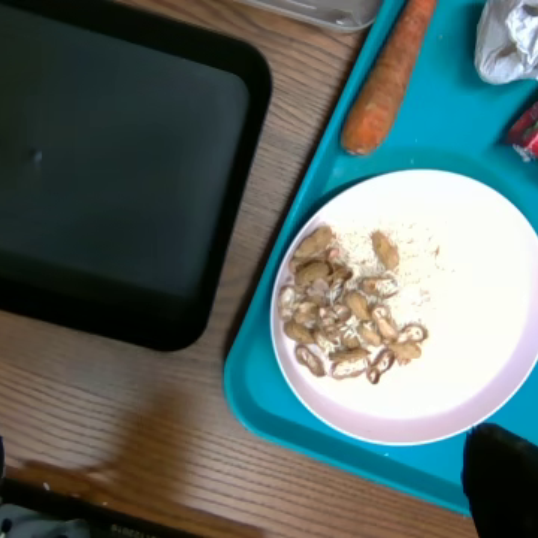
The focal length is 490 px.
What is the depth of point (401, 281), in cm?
32.4
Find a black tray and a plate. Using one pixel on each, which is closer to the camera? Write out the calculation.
Black tray: pixel (9, 139), depth ≈ 30.4 cm
Plate: pixel (437, 395), depth ≈ 34.3 cm
Compare the depths: 30.4 < 34.3
Closer: black tray
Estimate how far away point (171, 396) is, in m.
0.34
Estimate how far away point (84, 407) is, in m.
0.34
